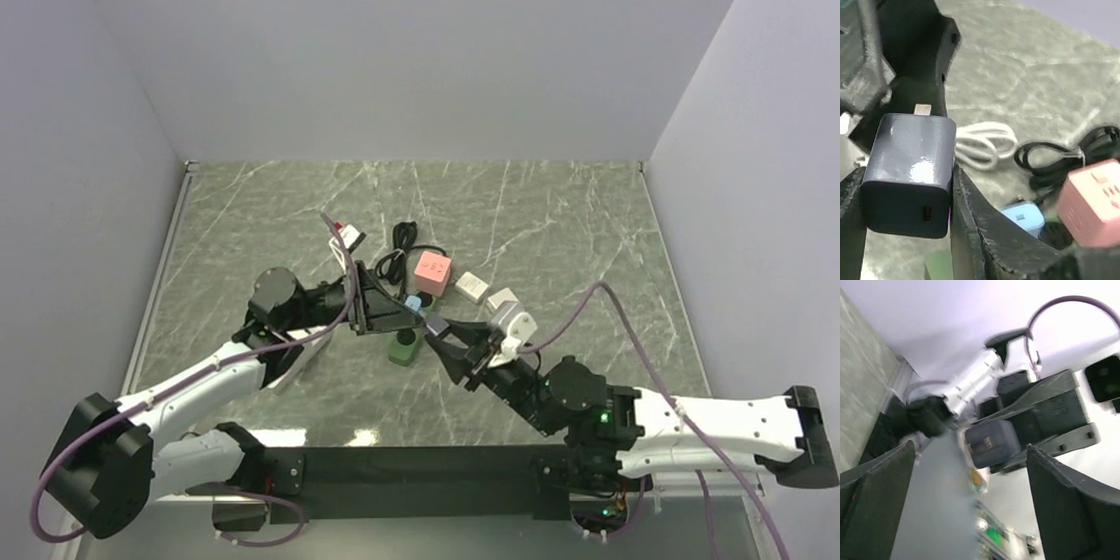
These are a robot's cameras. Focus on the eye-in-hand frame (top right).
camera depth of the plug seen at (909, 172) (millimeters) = 126
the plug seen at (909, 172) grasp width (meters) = 0.03
